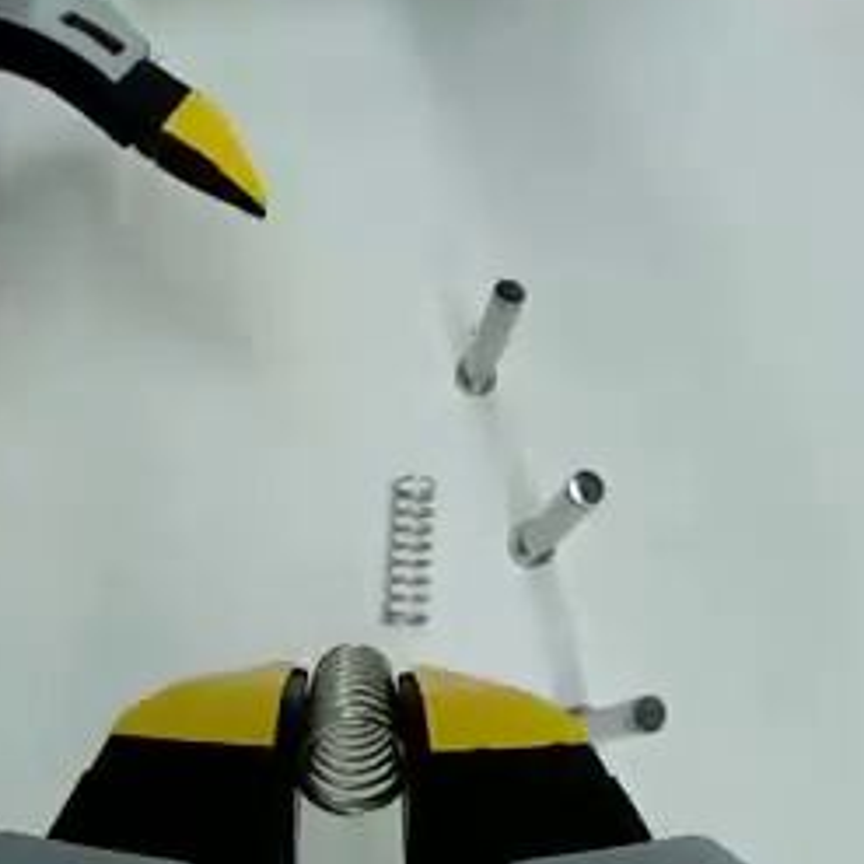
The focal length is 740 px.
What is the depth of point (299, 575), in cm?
24.8
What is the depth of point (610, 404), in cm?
29.1
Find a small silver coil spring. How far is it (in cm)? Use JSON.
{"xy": [414, 508], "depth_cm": 25.9}
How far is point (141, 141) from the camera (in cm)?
24.2
